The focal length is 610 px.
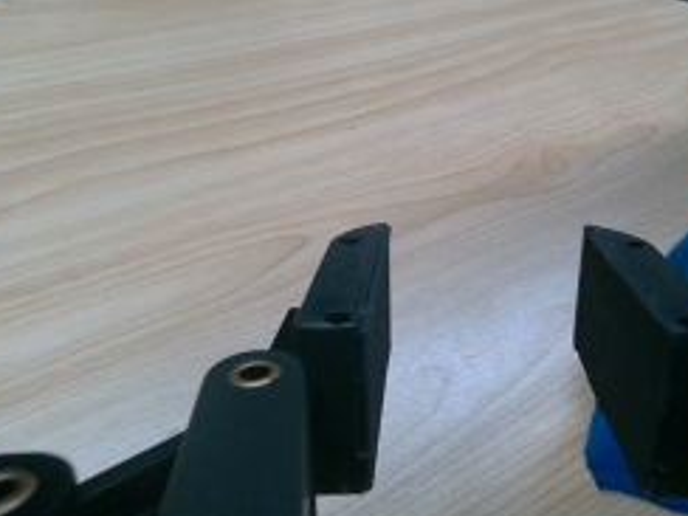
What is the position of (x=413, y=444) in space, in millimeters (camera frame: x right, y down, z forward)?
(20, 52, 171)

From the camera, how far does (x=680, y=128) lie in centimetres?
25.4

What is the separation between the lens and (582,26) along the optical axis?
296 mm

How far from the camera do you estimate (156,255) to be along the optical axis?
0.677 ft

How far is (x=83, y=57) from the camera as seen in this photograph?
0.861 ft

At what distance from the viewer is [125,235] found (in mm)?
211

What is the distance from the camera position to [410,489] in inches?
6.47

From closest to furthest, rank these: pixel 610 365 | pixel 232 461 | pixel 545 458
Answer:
pixel 232 461 < pixel 610 365 < pixel 545 458

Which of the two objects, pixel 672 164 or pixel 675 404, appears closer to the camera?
pixel 675 404

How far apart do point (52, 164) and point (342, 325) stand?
187mm

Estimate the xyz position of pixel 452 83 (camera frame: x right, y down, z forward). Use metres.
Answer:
(0.048, -0.077, 0.264)

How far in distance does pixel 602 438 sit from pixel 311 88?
176mm

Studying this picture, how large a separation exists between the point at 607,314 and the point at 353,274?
3.8 cm

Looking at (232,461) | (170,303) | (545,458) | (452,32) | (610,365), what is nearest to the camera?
(232,461)

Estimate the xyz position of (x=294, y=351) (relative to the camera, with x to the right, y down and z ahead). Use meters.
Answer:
(-0.006, 0.011, 0.077)

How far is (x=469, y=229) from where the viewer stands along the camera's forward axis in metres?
0.217

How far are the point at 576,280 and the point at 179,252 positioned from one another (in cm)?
13.4

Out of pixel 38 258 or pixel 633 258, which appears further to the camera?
pixel 38 258

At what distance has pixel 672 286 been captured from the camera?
0.077 metres

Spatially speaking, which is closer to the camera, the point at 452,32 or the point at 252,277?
the point at 252,277

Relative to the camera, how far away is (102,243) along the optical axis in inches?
8.20

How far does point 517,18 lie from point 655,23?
0.077 meters

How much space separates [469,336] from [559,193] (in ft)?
0.251
